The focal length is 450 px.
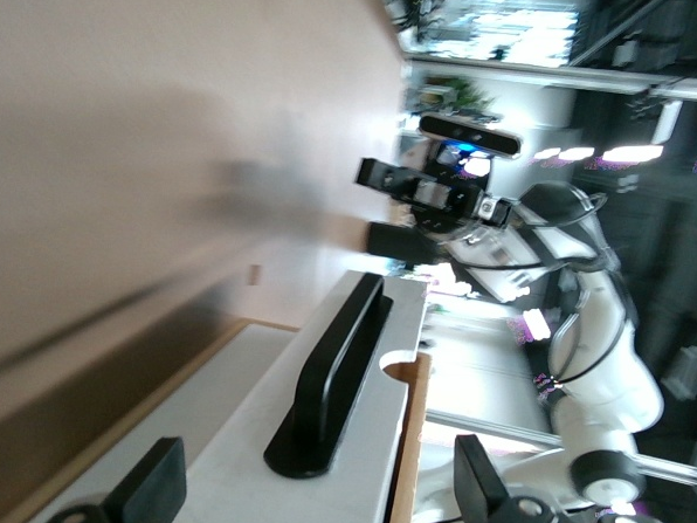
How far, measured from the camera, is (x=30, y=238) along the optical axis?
0.730 feet

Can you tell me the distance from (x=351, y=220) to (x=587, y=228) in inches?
21.52

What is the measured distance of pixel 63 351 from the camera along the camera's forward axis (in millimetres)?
253

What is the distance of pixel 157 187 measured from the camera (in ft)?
1.027

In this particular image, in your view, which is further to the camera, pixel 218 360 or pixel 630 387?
pixel 630 387

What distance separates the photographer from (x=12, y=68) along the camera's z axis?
201 mm

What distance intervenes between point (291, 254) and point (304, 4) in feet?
1.006

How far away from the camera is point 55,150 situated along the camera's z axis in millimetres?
229

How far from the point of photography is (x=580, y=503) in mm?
699

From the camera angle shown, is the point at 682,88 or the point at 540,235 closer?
the point at 540,235

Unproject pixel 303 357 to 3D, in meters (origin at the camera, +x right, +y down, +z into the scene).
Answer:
(-0.029, 0.062, 0.290)

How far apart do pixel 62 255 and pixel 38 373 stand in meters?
0.064

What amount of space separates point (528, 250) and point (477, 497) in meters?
0.469

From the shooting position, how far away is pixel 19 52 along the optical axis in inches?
8.01

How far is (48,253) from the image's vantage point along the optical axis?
9.21 inches

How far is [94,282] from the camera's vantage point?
0.880ft

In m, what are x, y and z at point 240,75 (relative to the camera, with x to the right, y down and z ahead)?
(-0.096, -0.164, 0.404)

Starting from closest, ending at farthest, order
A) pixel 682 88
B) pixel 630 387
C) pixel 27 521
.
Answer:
pixel 27 521, pixel 630 387, pixel 682 88

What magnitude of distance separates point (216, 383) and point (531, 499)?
0.975 feet

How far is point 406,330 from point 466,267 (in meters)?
0.258

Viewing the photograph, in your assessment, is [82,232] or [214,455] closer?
[214,455]

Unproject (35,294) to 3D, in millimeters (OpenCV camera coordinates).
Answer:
(-159, 17, 230)

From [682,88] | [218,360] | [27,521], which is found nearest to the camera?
[27,521]
